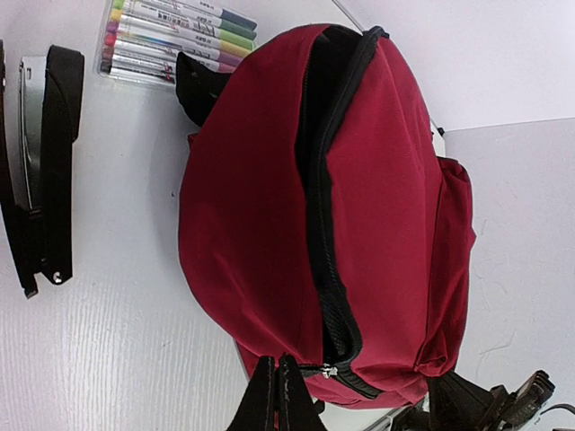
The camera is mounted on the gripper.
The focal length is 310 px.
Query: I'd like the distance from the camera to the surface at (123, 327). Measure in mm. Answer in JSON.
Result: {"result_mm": 189}
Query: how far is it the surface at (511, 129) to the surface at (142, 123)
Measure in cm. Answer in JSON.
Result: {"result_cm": 94.3}
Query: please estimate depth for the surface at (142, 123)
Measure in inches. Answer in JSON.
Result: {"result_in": 8.1}
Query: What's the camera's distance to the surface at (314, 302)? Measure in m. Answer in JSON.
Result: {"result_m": 0.133}
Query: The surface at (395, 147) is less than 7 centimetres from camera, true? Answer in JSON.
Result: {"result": false}
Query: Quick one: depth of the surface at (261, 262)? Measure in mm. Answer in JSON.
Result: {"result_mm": 146}
